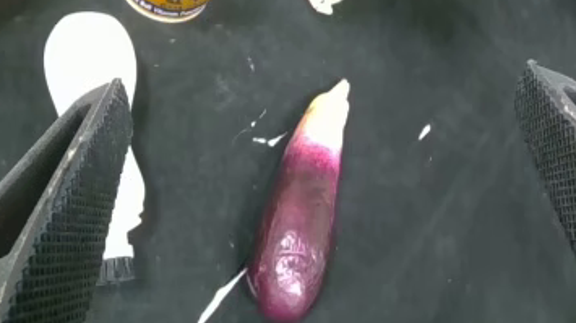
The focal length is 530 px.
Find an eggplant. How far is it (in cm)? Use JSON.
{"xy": [304, 215], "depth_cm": 28.8}
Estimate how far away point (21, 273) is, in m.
0.07
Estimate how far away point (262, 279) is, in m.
0.28
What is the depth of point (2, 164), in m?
0.28
